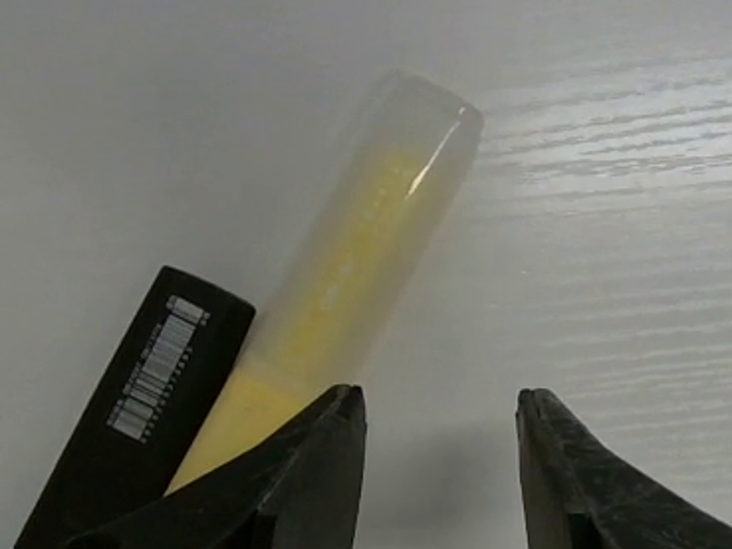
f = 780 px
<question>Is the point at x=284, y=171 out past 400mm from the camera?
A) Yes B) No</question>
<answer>B</answer>
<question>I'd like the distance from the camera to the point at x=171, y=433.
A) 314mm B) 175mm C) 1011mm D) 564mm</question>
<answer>B</answer>
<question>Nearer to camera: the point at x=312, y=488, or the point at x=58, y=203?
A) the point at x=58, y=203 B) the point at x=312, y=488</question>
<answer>B</answer>
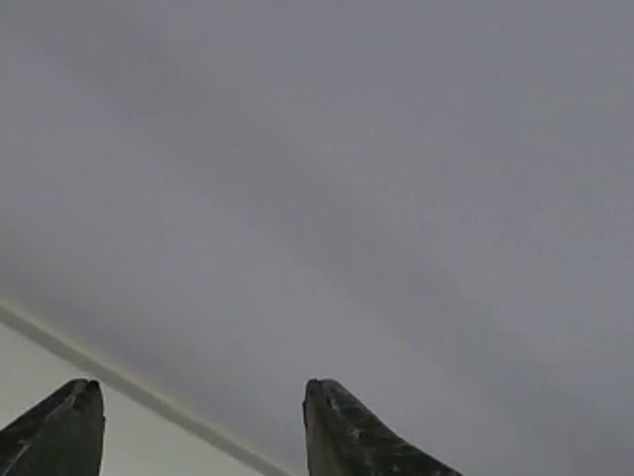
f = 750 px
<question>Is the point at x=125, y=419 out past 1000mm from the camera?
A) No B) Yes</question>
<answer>A</answer>
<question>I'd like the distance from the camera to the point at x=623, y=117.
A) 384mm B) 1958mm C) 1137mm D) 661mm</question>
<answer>D</answer>
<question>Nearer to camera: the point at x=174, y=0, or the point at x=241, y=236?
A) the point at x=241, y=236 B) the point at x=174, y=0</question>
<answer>B</answer>
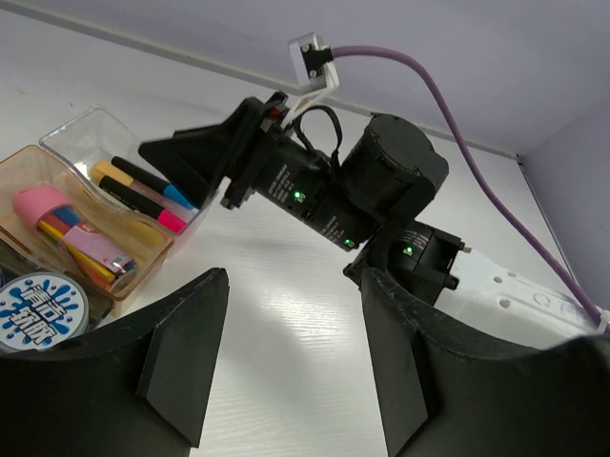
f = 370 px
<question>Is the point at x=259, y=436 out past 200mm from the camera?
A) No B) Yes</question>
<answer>B</answer>
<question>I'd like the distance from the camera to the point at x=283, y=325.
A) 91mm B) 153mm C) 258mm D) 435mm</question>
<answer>D</answer>
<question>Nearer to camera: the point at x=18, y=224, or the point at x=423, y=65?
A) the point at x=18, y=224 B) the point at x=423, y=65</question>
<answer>A</answer>
